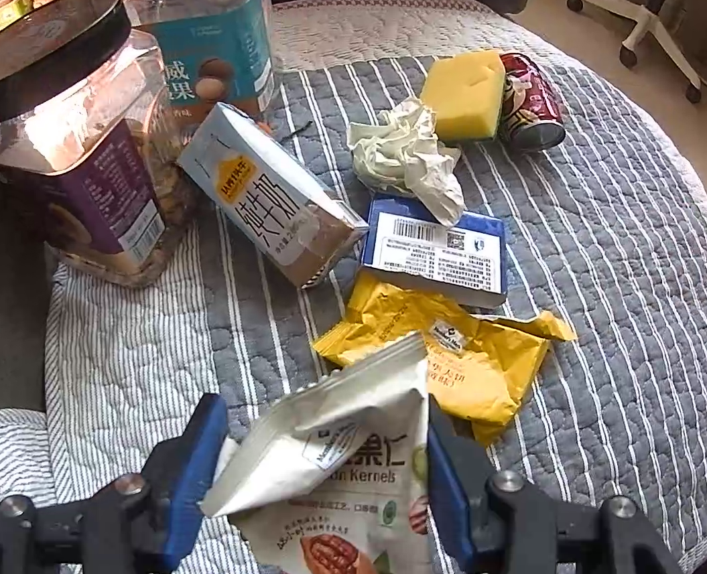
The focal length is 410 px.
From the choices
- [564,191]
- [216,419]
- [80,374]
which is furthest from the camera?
[564,191]

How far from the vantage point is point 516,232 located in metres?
0.276

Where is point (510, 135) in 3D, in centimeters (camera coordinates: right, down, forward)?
(12.5, -11.9, 29.2)

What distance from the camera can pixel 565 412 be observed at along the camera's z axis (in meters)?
0.224

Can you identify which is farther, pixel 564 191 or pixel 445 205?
pixel 564 191

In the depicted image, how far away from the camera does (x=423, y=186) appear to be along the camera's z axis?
228mm

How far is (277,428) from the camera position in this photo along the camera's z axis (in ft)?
0.296

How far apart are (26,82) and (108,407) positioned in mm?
180

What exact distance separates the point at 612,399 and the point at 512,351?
3.65 inches

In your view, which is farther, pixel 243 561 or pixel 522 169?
pixel 522 169

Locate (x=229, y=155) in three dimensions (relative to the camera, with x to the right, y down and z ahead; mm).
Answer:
(-69, -75, 218)

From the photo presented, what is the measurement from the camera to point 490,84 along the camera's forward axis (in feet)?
0.859

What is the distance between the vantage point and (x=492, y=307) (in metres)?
0.238

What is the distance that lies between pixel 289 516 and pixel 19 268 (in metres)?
0.223

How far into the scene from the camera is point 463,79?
0.895 feet

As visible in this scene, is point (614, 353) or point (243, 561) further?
point (614, 353)

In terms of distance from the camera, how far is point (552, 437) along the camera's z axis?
0.217 metres

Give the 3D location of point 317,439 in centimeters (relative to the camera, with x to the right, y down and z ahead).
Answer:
(-0.8, 3.4, 8.8)

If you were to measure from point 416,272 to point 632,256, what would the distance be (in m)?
0.202

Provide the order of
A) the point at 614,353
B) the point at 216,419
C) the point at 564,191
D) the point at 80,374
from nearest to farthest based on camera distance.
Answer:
the point at 216,419 → the point at 80,374 → the point at 614,353 → the point at 564,191

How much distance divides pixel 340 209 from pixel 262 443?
0.146 meters

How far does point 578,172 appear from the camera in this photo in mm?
308

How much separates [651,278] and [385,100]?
10.35 inches
